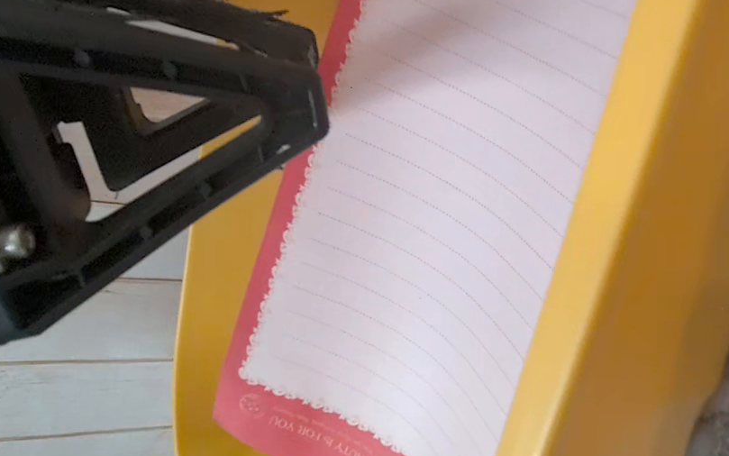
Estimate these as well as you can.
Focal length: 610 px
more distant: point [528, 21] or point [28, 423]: point [28, 423]
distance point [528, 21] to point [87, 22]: 0.09 meters
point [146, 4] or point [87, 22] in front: point [87, 22]
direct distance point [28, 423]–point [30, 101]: 0.54 meters
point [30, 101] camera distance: 0.13 meters
